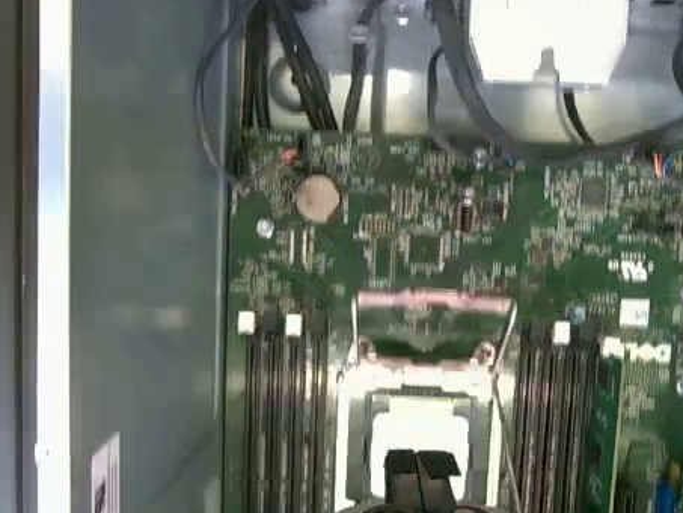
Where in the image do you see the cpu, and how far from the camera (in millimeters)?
(415, 424), 273 millimeters

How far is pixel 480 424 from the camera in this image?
0.897 feet

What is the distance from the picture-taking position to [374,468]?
0.275 metres

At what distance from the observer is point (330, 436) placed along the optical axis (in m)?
0.284

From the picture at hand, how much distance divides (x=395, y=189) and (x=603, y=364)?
12.0 centimetres

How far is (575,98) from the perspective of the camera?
0.269 metres

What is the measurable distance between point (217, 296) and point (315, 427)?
7.7 cm

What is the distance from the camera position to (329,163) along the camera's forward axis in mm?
273

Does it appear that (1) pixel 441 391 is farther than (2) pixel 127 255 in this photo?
Yes

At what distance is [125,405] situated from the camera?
186 millimetres

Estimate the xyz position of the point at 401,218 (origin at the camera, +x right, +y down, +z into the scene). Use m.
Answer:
(0.028, -0.018, 0.273)

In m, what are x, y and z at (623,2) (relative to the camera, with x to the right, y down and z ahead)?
(0.087, -0.079, 0.177)

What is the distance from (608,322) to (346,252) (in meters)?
0.125

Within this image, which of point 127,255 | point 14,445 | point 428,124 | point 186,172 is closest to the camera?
point 14,445

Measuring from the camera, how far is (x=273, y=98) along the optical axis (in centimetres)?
28.9

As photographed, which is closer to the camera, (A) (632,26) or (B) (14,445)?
(B) (14,445)

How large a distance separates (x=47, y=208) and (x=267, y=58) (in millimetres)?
182

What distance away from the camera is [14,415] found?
0.433 feet
